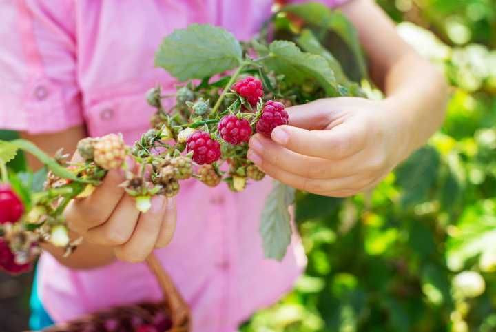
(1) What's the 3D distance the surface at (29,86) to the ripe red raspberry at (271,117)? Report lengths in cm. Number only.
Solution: 25.3
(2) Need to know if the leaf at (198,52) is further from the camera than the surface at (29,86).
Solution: no
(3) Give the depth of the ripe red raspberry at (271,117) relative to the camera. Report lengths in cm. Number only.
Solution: 51.1
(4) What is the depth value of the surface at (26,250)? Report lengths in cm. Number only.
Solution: 45.5
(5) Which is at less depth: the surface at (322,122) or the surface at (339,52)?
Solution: surface at (322,122)
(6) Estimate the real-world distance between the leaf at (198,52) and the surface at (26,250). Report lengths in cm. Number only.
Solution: 18.8
